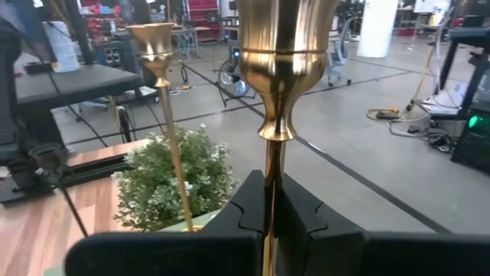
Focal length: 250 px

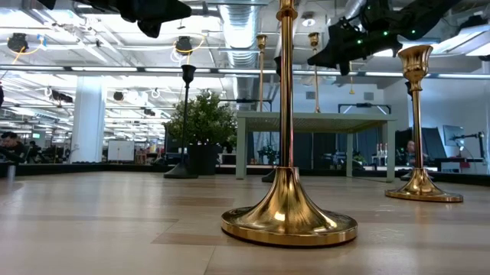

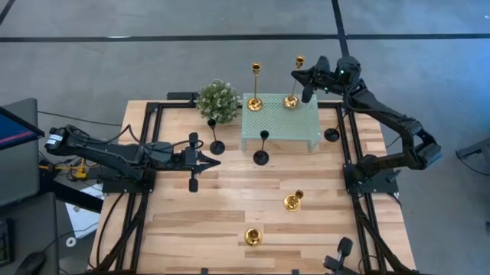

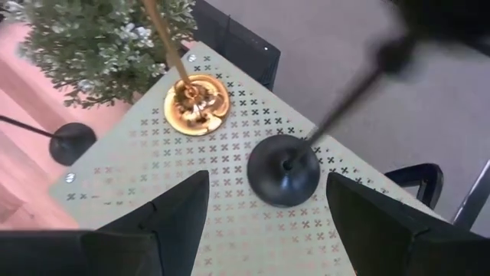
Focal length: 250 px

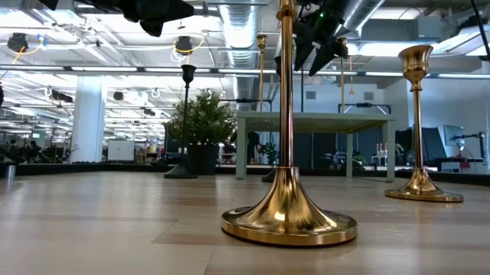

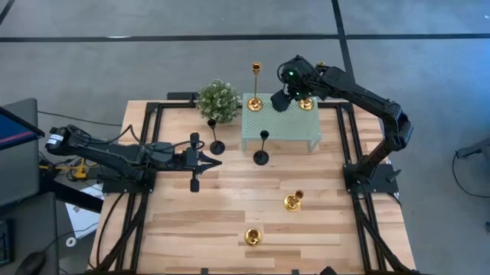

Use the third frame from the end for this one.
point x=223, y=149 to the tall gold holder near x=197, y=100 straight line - 5.4 cm
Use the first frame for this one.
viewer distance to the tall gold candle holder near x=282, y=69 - 7.9 cm
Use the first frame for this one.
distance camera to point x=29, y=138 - 57.4 cm
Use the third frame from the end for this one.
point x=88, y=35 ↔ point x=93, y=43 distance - 0.7 cm
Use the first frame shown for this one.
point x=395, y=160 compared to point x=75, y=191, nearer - Point x=75, y=191
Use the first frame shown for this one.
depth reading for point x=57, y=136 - 89.8 cm
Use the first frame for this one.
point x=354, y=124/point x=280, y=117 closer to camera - Point x=280, y=117
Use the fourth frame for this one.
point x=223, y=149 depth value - 24.3 cm
